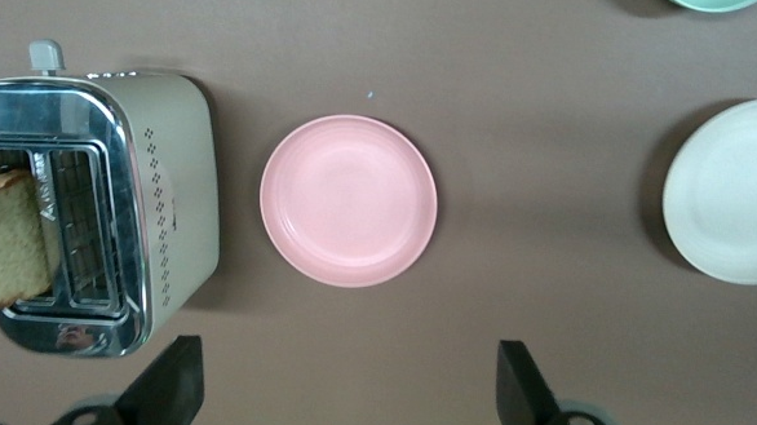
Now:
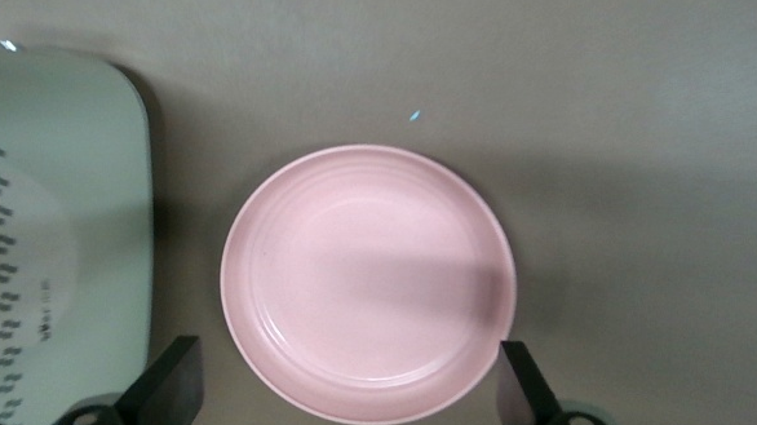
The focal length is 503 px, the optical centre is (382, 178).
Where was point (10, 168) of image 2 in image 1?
[155, 141]
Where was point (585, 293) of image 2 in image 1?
[486, 198]
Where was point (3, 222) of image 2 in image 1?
[155, 168]
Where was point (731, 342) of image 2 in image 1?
[579, 223]
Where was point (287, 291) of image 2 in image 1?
[301, 209]
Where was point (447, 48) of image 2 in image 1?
[386, 51]
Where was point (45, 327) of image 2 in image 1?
[174, 224]
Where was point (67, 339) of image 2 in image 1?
[183, 232]
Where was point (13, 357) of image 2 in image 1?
[164, 236]
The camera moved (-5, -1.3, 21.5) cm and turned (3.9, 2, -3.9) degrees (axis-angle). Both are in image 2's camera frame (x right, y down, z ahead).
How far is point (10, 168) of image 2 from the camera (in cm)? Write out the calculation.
Match in image 1: (155, 141)
Lens distortion: small
Corrected for the turn = (155, 141) rotated by (-3.9, -2, 3.9) degrees = (136, 159)
Parallax in x = 136 - 10 = 126 px
Pixels from centre = 136 - 382 = -246 px
Depth = (focal length * move right - pixels from centre * move ahead) / parallax = (503 * (-5) - (-246) * 21.5) / 126 = (-2515 - (-5289)) / 126 = 2774 / 126 = 22.0 cm
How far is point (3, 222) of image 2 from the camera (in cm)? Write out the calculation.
Match in image 1: (155, 168)
Lens distortion: small
Corrected for the turn = (155, 168) rotated by (-3.9, -2, 3.9) degrees = (134, 186)
Parallax in x = 134 - 3 = 131 px
Pixels from centre = 134 - 382 = -248 px
Depth = (focal length * move right - pixels from centre * move ahead) / parallax = (503 * (-5) - (-248) * 21.5) / 131 = (-2515 - (-5332)) / 131 = 2817 / 131 = 21.5 cm
